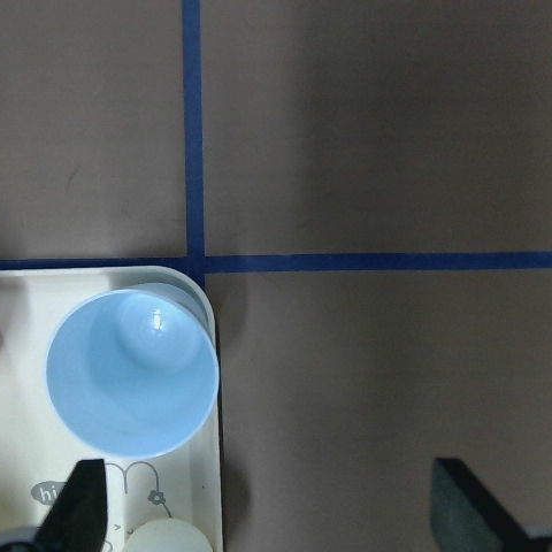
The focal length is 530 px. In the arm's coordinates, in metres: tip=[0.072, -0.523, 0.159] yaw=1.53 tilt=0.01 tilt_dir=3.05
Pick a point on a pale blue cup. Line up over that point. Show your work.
Pale blue cup: pixel (131, 361)
Spot straight below the gripper: (255, 346)
Offset right in the picture ~ -0.073 m
Offset up in the picture ~ -0.006 m
Picture right, in the arm's axes = (cos(yaw), sin(yaw)) = (cos(1.53), sin(1.53)) = (0.041, 0.999)
Picture up, in the arm's axes = (-sin(yaw), cos(yaw)) = (-0.999, 0.041)
Move = offset right * picture right + offset up * picture up = -0.073 * (0.041, 0.999) + (-0.006) * (-0.999, 0.041) = (0.003, -0.073) m
New position = tip + move = (0.072, -0.523) + (0.003, -0.073) = (0.075, -0.596) m
Distance to move = sqrt(0.003**2 + (-0.073)**2) = 0.073 m
Lined up to begin with (within 0.02 m)? 0.073 >= 0.02, so no
